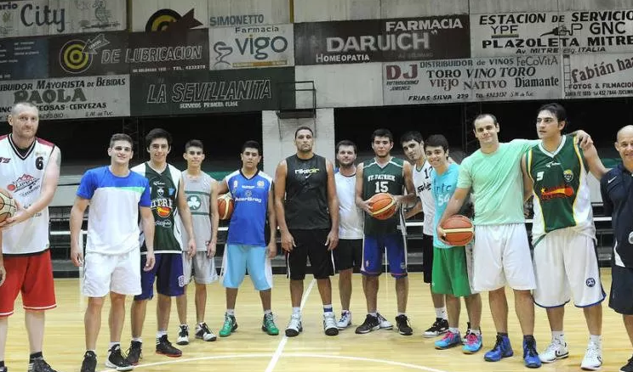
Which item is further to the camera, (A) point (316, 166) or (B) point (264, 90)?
(B) point (264, 90)

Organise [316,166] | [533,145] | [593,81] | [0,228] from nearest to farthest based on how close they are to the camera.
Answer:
1. [0,228]
2. [533,145]
3. [316,166]
4. [593,81]

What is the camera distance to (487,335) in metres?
4.92

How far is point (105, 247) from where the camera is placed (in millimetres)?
3731

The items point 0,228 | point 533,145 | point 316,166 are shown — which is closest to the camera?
point 0,228

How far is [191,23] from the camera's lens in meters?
14.3

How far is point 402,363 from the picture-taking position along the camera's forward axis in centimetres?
403

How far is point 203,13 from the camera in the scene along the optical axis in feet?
46.9

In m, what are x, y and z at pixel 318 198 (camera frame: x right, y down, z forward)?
(0.02, 0.12, 5.15)

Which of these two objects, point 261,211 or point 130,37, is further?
point 130,37

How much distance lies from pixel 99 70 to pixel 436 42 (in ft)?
28.6

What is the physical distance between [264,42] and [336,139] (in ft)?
13.5

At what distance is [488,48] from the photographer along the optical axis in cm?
1381

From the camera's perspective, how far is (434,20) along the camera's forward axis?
13904mm

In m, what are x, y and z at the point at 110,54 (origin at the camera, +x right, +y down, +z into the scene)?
(-5.40, -3.44, 14.31)

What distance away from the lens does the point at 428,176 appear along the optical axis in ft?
16.8

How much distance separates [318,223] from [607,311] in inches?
138

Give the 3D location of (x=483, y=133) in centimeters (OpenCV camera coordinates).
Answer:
(123, -39, 410)

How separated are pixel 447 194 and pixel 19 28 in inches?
550

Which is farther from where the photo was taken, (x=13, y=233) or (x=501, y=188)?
(x=501, y=188)

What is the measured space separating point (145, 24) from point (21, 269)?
39.9ft

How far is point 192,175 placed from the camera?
5.16 meters

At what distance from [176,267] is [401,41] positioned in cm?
1092
